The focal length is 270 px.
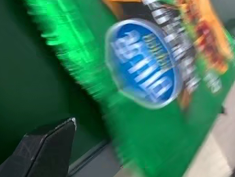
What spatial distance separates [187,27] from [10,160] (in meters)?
0.14

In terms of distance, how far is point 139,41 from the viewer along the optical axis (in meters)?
0.14

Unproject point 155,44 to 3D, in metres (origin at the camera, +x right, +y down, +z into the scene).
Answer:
(0.021, -0.023, 0.145)

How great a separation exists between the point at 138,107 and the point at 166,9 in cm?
7.4

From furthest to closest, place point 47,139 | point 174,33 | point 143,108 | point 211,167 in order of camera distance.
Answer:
point 211,167 → point 174,33 → point 143,108 → point 47,139

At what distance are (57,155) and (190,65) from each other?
4.34 inches

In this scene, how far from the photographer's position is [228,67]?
21.1cm

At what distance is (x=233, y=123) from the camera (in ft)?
1.49

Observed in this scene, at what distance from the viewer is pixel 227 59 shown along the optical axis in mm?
213

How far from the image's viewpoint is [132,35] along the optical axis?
0.13 meters

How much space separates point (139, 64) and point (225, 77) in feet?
0.34

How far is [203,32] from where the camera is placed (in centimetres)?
19.4

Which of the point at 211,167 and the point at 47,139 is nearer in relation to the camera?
the point at 47,139

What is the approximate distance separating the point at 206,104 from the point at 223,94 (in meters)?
0.04

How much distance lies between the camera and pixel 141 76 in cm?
12.8

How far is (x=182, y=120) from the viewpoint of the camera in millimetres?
142

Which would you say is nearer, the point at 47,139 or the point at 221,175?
the point at 47,139

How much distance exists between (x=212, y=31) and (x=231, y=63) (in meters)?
0.04

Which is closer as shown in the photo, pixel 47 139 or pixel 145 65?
pixel 47 139

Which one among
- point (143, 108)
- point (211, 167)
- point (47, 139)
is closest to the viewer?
point (47, 139)

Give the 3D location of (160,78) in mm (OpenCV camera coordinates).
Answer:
(23, -5, 139)

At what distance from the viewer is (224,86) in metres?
0.20

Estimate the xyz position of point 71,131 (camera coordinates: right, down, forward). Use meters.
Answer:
(-0.016, 0.015, 0.097)
